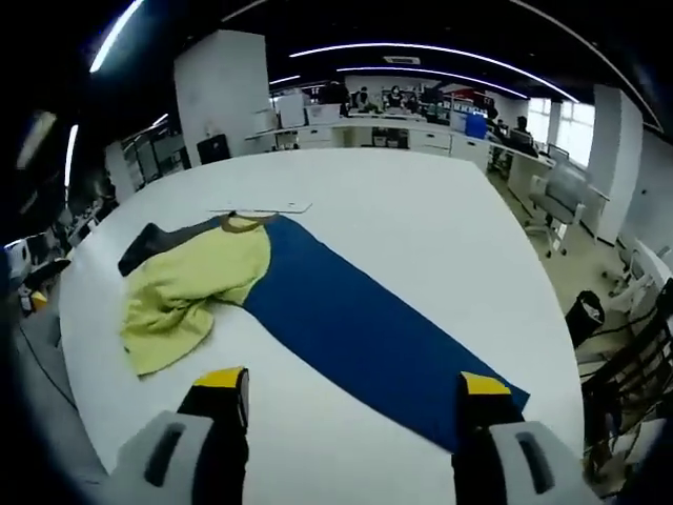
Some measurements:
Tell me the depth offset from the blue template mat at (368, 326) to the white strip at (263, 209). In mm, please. 214
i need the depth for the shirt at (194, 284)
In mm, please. 232
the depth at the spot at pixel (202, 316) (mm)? 222
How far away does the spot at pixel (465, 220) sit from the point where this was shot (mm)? 368
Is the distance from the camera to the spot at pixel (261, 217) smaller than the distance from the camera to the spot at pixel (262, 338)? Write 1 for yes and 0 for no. 0
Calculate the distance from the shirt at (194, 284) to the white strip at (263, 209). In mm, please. 247
